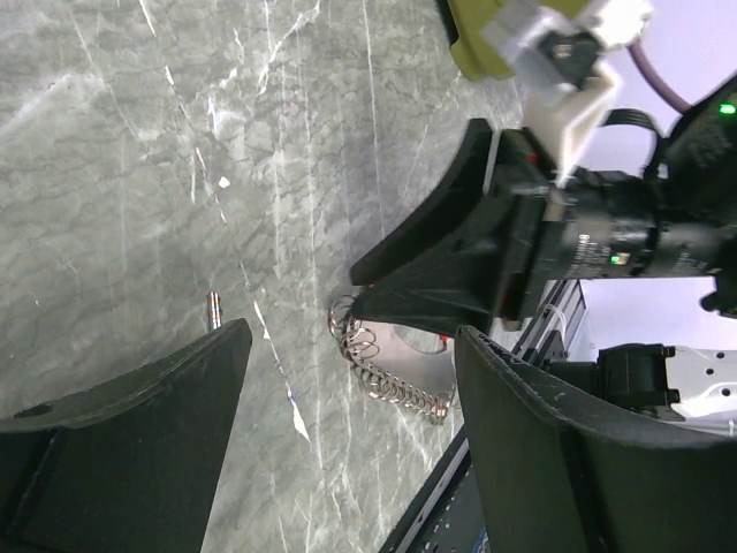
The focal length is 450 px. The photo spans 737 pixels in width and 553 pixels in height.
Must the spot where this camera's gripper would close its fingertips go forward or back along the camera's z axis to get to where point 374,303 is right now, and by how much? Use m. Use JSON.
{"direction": "forward", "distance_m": 0.106}

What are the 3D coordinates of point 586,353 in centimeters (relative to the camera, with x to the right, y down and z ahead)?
(38.1, 12.8, 77.8)

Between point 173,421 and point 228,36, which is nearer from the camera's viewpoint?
point 173,421

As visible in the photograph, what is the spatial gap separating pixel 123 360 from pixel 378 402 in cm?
17.8

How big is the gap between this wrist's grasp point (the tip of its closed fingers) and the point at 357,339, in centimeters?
15.7

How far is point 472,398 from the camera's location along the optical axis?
0.407ft

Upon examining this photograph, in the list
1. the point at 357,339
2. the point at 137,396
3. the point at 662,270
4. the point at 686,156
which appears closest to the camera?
the point at 137,396

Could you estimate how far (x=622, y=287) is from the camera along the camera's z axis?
29.99 inches

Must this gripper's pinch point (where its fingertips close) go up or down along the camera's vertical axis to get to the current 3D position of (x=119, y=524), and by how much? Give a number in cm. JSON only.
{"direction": "down", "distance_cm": 2.4}

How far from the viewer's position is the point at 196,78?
0.23 m

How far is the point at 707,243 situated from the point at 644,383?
0.967 feet

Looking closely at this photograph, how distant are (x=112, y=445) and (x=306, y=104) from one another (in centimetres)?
26.5

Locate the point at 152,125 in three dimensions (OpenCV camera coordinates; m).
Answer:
(-0.101, -0.073, 0.211)

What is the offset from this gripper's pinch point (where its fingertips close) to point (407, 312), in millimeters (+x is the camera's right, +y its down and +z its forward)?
(29, 1, 109)

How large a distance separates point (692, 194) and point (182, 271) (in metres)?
0.24

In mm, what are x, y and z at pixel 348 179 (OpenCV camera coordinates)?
(-13, -71, 322)

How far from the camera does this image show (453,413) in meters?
0.40

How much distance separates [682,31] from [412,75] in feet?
1.46

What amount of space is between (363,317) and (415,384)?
0.378 ft

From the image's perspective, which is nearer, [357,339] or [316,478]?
[316,478]

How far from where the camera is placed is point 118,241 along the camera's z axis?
19.2 cm

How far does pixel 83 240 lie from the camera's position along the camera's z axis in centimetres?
18.2

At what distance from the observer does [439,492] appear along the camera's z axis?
0.37 metres

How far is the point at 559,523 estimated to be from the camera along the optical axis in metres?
0.07

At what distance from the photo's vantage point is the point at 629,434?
64 millimetres

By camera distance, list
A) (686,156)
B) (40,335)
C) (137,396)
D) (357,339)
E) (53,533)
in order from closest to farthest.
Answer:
(53,533) → (137,396) → (40,335) → (686,156) → (357,339)

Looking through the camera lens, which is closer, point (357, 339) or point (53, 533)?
point (53, 533)
